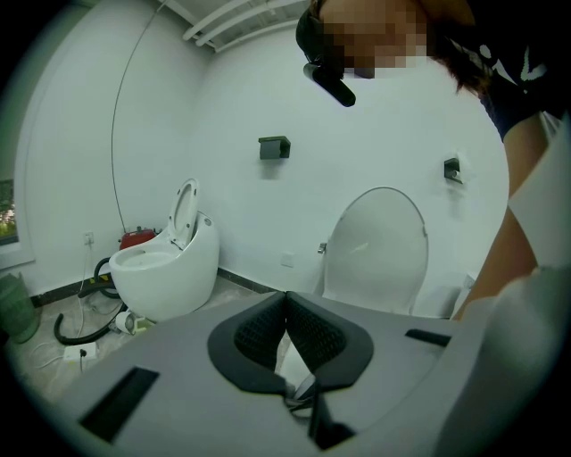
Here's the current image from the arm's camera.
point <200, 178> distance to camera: 44.8 in
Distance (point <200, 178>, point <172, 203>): 17.8 in
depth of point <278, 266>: 38.5 in
